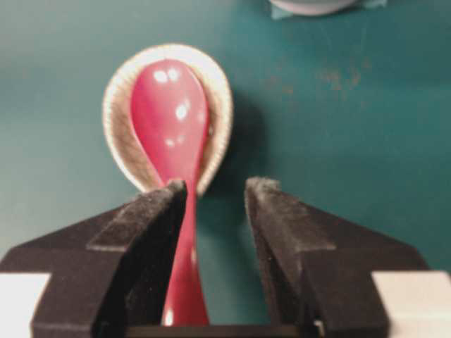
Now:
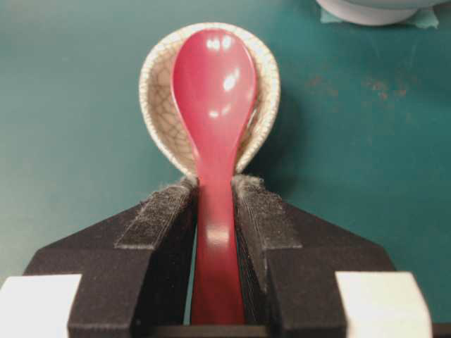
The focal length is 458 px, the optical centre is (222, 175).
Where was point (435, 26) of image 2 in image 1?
[384, 4]
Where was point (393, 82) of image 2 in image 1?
[345, 70]
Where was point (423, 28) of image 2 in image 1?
[372, 8]
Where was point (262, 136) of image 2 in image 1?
[219, 153]
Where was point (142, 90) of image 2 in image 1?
[107, 125]
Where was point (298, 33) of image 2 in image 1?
[251, 34]
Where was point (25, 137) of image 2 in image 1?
[12, 179]
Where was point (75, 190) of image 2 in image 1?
[63, 223]
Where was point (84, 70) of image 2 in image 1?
[56, 104]
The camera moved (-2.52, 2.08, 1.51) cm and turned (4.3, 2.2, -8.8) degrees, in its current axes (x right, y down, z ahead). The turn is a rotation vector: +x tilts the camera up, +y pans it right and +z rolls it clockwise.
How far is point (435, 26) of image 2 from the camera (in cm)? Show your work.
In image 1: (384, 4)
Lens distortion: small
With the camera's turn undone = (384, 4) rotated by (-4.3, -2.2, 8.8) degrees = (382, 68)
Parallax in x = 382 − 435 = -53 px
Pixels from centre = 382 − 222 = 160 px
Depth = (focal length × move right − pixels from centre × move ahead) / parallax = (458 × (-2.52) − 160 × 1.51) / (-53) = (-1154.16 − 241.6) / (-53) = -1395.76 / (-53) = 26.3 cm
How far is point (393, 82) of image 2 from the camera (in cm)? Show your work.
In image 1: (345, 70)
Lens distortion: small
With the camera's turn undone = (345, 70) rotated by (-4.3, -2.2, 8.8) degrees = (337, 125)
Parallax in x = 337 − 393 = -56 px
Pixels from centre = 337 − 222 = 115 px
Depth = (focal length × move right − pixels from centre × move ahead) / parallax = (458 × (-2.52) − 115 × 1.51) / (-56) = (-1154.16 − 173.65) / (-56) = -1327.81 / (-56) = 23.7 cm
